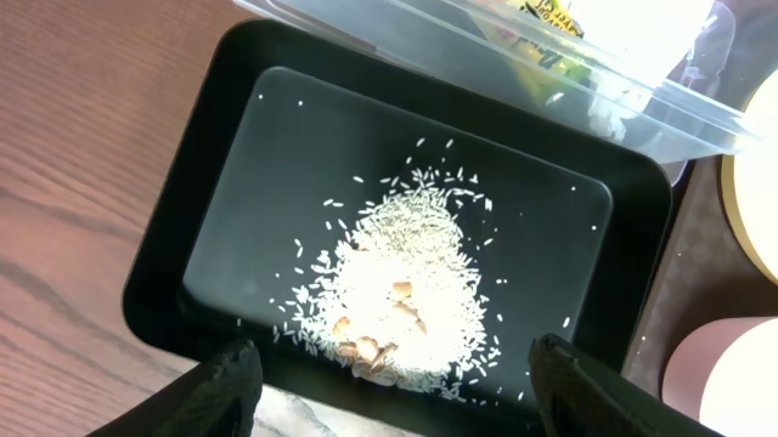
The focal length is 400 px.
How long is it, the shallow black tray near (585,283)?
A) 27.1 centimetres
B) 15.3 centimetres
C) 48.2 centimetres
A)
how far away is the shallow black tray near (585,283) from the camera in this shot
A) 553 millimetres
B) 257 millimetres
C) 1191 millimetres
B)
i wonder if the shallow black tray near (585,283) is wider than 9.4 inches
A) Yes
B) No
B)
